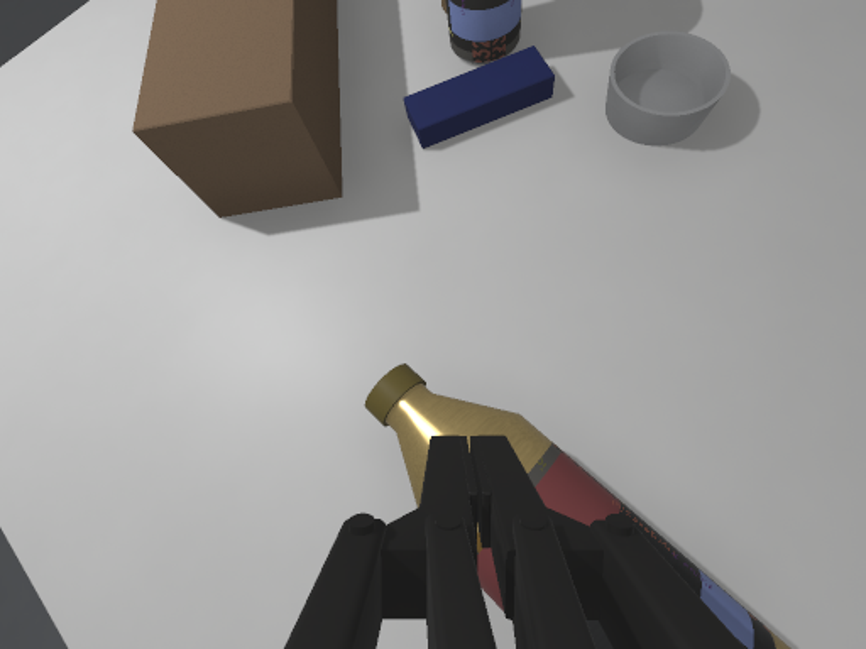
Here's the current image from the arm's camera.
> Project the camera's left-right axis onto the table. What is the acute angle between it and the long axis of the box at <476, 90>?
About 21°.
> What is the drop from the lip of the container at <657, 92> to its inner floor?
About 23 mm.
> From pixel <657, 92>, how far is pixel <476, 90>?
About 121 mm.
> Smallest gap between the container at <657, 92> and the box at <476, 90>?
About 34 mm.
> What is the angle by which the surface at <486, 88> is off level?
About 0°.
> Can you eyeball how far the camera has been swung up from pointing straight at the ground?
About 22°.
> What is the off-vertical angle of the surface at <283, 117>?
About 0°.
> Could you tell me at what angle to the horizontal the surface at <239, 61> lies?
About 0°.
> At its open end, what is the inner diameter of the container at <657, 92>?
About 64 mm.
